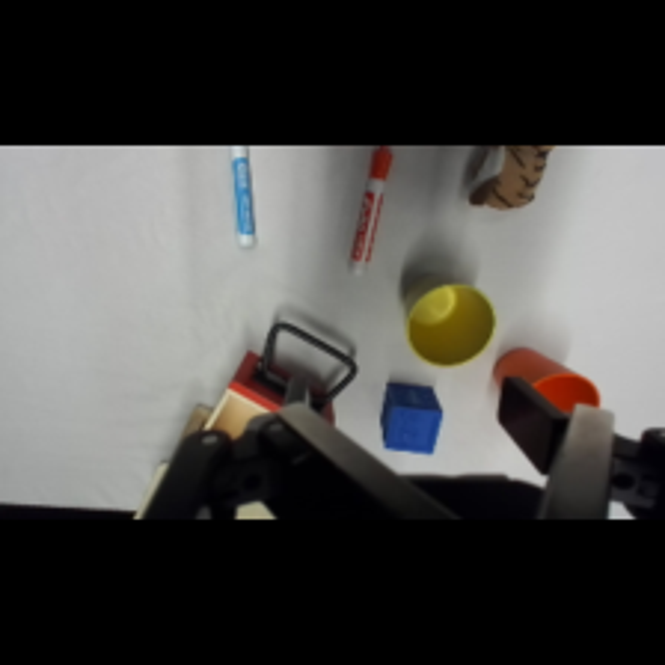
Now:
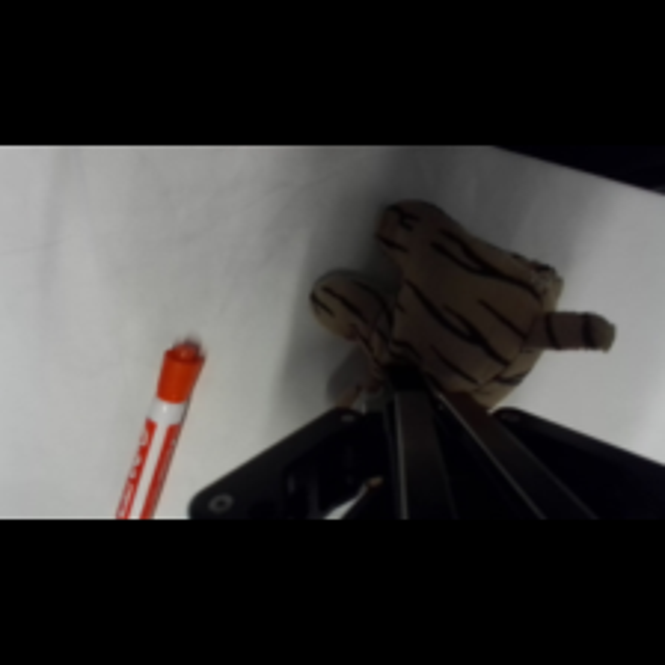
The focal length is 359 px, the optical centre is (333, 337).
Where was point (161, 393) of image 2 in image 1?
[374, 173]
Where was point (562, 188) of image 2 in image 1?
out of view
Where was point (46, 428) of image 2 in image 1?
[305, 217]
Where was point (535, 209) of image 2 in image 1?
out of view
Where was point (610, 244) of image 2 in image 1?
out of view
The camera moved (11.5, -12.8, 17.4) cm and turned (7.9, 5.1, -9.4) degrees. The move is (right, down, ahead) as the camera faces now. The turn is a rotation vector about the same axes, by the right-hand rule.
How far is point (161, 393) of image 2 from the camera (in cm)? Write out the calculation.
In image 1: (374, 173)
Lens distortion: small
With the camera's turn undone = (374, 173) rotated by (-7.9, -5.1, 9.4) degrees = (361, 236)
Disparity in x = 361 − 161 = 200 px
Pixels from centre = 361 − 333 = 28 px
Depth = (focal length × move right − pixels from centre × move ahead) ÷ disparity = (359 × 11.5 − 28 × 17.4) ÷ 200 = (4128.5 − 487.2) ÷ 200 = 3641.3 ÷ 200 = 18.2 cm
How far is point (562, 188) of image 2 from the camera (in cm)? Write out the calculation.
In image 1: out of view, so can't triangulate
Depth by eye ≈ 17.6 cm
